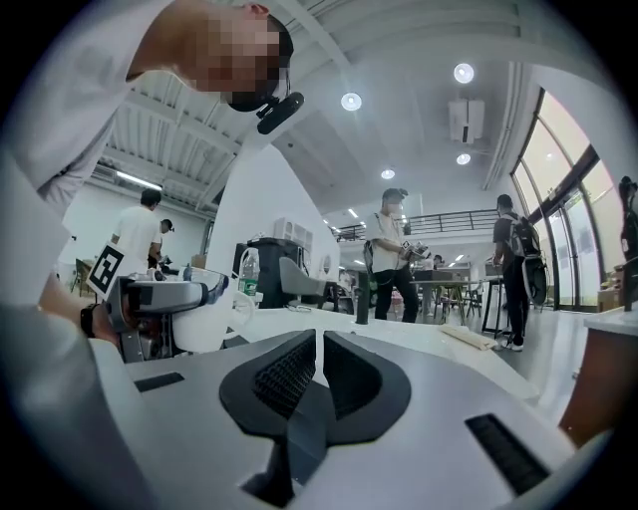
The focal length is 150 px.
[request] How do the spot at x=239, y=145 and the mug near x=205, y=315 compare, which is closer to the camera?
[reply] mug near x=205, y=315
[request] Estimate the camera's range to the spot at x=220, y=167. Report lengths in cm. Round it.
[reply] 215
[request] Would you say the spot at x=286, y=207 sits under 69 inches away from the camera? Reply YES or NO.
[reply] NO
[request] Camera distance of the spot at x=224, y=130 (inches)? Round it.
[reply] 61
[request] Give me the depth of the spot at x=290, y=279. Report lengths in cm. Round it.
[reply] 108
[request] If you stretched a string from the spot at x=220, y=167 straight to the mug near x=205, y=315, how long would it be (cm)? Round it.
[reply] 304
